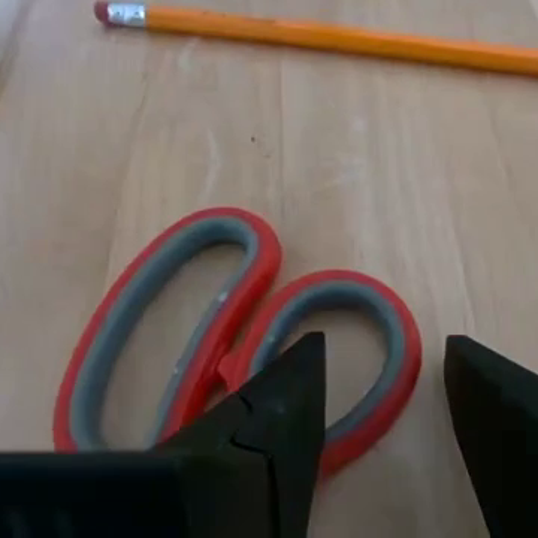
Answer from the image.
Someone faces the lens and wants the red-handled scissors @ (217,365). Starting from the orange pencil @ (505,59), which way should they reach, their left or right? Right.
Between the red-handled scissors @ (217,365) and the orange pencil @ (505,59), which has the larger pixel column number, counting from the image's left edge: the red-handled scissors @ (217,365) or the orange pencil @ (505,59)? The orange pencil.
